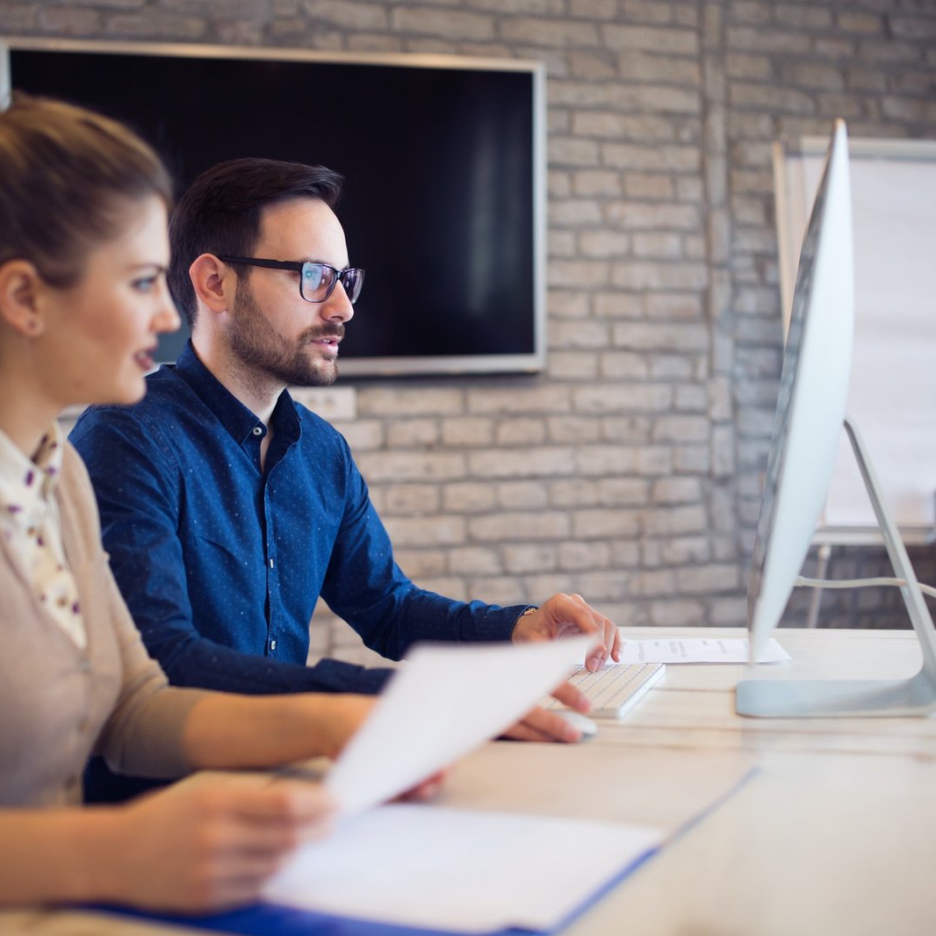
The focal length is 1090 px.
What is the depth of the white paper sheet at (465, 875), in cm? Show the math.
Edges: (264, 895), (663, 835)
Actual size: about 25.4 cm
Size in pixels = sqrt((663 - 264)^2 + (895 - 835)^2) = 403 px
Distance = focal length * actual size / size in pixels = 1090 * 25.4 / 403 = 68.7 cm
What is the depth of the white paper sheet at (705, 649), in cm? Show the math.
Edges: (622, 650), (785, 651)
Actual size: about 22.2 cm
Size in pixels = sqrt((785 - 622)^2 + (651 - 650)^2) = 163 px
Distance = focal length * actual size / size in pixels = 1090 * 22.2 / 163 = 148.5 cm
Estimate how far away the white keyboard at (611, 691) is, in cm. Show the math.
Edges: (568, 680), (665, 670)
Actual size: about 11.2 cm
Size in pixels = sqrt((665 - 568)^2 + (680 - 670)^2) = 98 px
Distance = focal length * actual size / size in pixels = 1090 * 11.2 / 98 = 124.6 cm
